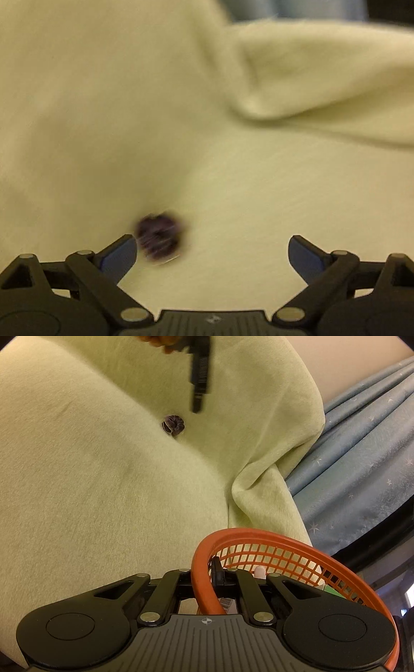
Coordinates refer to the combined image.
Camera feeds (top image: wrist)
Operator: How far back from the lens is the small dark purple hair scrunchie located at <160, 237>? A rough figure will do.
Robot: 29 cm
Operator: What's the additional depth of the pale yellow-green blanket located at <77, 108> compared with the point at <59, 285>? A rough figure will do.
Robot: 14 cm
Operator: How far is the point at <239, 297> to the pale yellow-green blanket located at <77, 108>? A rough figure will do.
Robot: 24 cm
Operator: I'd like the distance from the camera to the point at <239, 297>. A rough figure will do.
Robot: 24 cm
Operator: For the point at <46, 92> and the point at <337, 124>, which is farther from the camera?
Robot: the point at <337, 124>
